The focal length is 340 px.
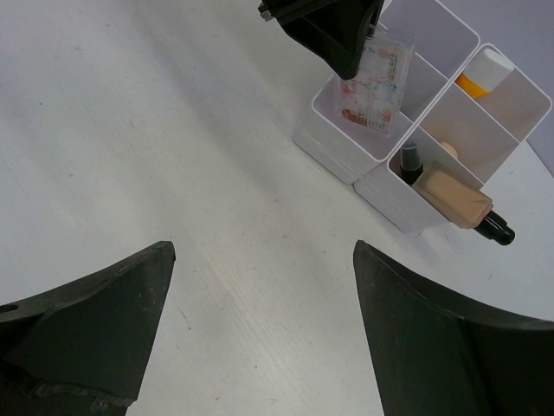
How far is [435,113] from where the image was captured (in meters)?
0.362

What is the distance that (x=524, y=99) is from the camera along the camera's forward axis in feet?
1.142

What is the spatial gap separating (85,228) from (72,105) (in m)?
0.130

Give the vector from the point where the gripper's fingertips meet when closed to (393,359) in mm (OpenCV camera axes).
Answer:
(41, 28, -48)

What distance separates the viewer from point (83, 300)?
0.084 meters

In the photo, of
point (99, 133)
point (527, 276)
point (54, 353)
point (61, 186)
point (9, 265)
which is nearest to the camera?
point (54, 353)

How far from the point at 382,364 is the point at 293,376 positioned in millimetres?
241

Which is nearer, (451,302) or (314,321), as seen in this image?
(451,302)

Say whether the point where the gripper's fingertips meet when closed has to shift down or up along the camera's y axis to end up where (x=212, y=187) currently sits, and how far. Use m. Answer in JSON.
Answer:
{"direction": "up", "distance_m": 0.043}

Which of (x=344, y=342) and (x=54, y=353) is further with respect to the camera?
(x=344, y=342)

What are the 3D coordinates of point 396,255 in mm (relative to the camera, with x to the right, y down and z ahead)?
(140, 49, 395)

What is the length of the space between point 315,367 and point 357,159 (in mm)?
214

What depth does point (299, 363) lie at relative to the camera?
13.07 inches

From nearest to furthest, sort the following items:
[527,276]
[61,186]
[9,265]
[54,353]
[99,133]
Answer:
[54,353] < [9,265] < [61,186] < [99,133] < [527,276]

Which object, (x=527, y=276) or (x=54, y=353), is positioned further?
(x=527, y=276)

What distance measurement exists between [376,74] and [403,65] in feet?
0.078

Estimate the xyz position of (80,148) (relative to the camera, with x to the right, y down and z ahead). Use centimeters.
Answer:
(-19.5, -6.4, 33.2)

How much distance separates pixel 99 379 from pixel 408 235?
14.89 inches

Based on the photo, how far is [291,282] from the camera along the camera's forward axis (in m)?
0.352

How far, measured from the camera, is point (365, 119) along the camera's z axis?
0.337 metres

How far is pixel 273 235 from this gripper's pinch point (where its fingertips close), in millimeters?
212

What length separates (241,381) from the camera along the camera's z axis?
0.313m

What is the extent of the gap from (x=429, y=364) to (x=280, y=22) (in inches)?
9.27

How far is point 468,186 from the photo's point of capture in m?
0.319

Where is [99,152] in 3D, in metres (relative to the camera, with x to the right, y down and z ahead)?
(-0.177, -0.061, 0.336)

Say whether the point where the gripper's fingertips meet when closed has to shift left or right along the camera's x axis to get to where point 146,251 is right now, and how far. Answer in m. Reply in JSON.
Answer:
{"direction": "left", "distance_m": 0.044}

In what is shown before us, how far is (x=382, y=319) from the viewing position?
4.40 inches
